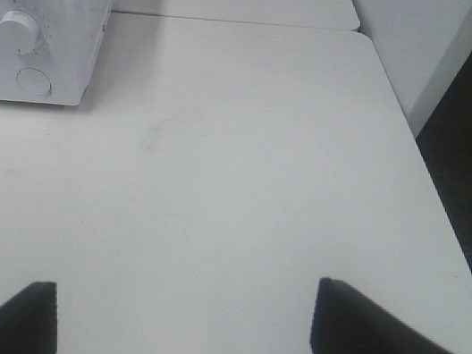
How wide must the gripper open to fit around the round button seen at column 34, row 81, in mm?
Approximately 35 millimeters.
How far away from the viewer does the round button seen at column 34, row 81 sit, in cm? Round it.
Approximately 49 centimeters.
